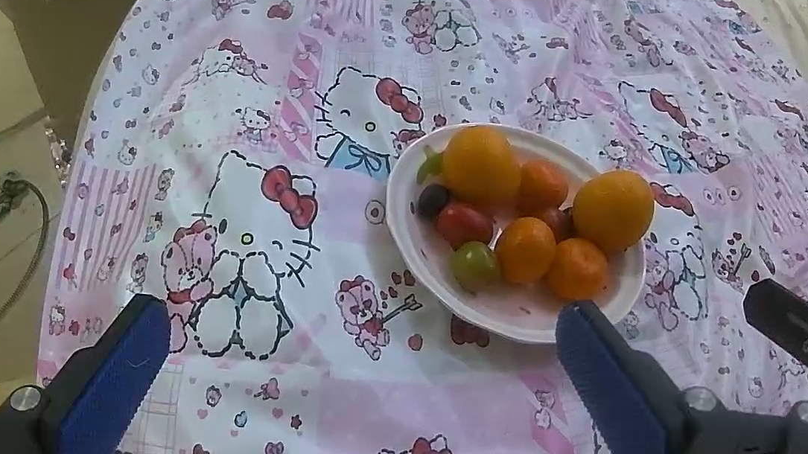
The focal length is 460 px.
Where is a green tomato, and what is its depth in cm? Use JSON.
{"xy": [472, 264], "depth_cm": 27.9}
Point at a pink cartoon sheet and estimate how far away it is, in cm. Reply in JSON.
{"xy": [328, 449], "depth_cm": 19.8}
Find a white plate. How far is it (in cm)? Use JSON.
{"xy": [522, 315], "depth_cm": 27.3}
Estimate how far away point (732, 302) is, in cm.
27.6
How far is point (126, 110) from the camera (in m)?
0.355
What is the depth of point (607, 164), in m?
0.377
